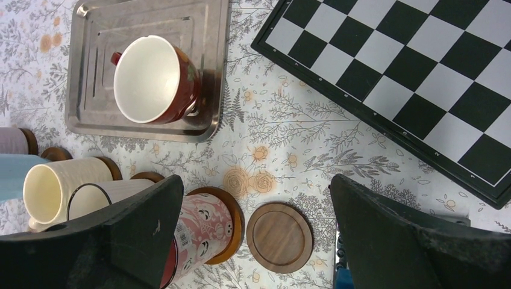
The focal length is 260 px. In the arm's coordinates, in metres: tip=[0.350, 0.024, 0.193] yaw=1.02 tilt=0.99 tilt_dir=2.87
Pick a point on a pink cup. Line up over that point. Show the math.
Pink cup: pixel (202, 232)
Spot straight below the gripper: (318, 169)
Offset right in the image ~ -0.114 m
Offset up in the image ~ -0.067 m
Image right, in the arm's axes = (cos(yaw), sin(yaw)) = (cos(1.02), sin(1.02)) = (0.523, 0.852)
Image up, in the arm's axes = (-sin(yaw), cos(yaw)) = (-0.852, 0.523)
Move = offset right * image right + offset up * image up = -0.114 * (0.523, 0.852) + (-0.067) * (-0.852, 0.523) = (-0.003, -0.132) m
New position = tip + move = (0.350, 0.024) + (-0.003, -0.132) = (0.347, -0.108) m
Length of the move = sqrt((-0.003)**2 + (-0.132)**2) = 0.132 m
Lined up before moving (within 0.02 m)? 0.132 >= 0.02, so no
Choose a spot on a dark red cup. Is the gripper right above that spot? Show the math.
Dark red cup: pixel (153, 81)
Spot straight below the gripper: (318, 169)
Offset right in the image ~ -0.231 m
Offset up in the image ~ 0.129 m
Image right, in the arm's axes = (cos(yaw), sin(yaw)) = (cos(1.02), sin(1.02)) = (0.523, 0.852)
Image up, in the arm's axes = (-sin(yaw), cos(yaw)) = (-0.852, 0.523)
Move = offset right * image right + offset up * image up = -0.231 * (0.523, 0.852) + 0.129 * (-0.852, 0.523) = (-0.231, -0.129) m
New position = tip + move = (0.350, 0.024) + (-0.231, -0.129) = (0.119, -0.105) m
Length of the move = sqrt((-0.231)**2 + (-0.129)**2) = 0.265 m
Lined up (within 0.02 m)? 0.265 >= 0.02, so no
